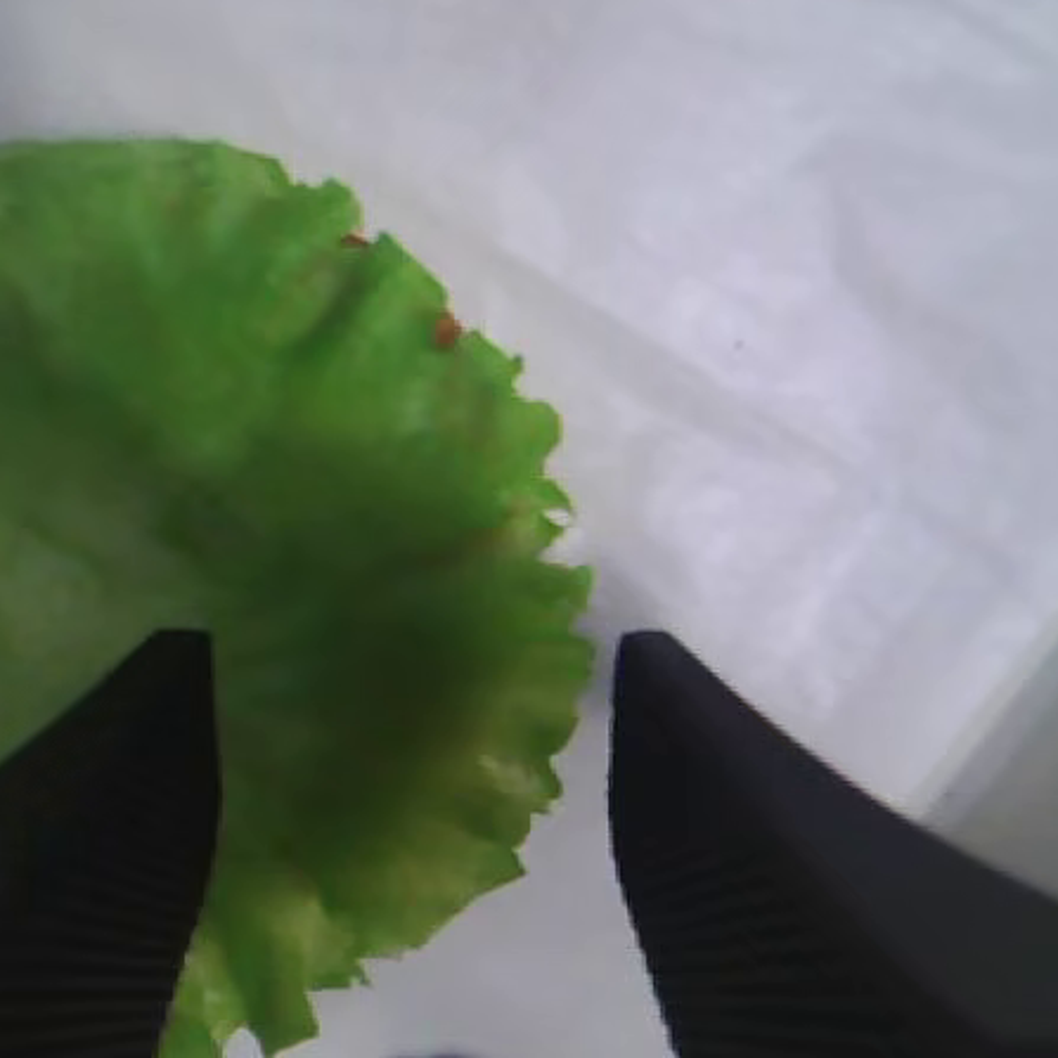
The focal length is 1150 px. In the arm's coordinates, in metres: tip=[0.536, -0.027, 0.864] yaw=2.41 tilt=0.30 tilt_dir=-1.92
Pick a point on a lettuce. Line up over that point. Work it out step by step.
Lettuce: pixel (67, 401)
Where the gripper would land: (437, 640)
Error right in the picture ≈ -0.047 m
Error up in the picture ≈ 0.029 m
Picture right, in the arm's axes = (cos(yaw), sin(yaw)) = (cos(2.41), sin(2.41)) = (-0.744, 0.668)
Picture up, in the arm's axes = (-sin(yaw), cos(yaw)) = (-0.668, -0.744)
Move = error right × picture right + error up × picture up = -0.047 × (-0.744, 0.668) + 0.029 × (-0.668, -0.744) = (0.016, -0.053) m
Goal = tip + move = (0.536, -0.027) + (0.016, -0.053) = (0.552, -0.080) m
Length of the move = √(0.016² + (-0.053)²) = 0.055 m
Already lined up (within 0.02 m)? 0.055 ≥ 0.02, so no
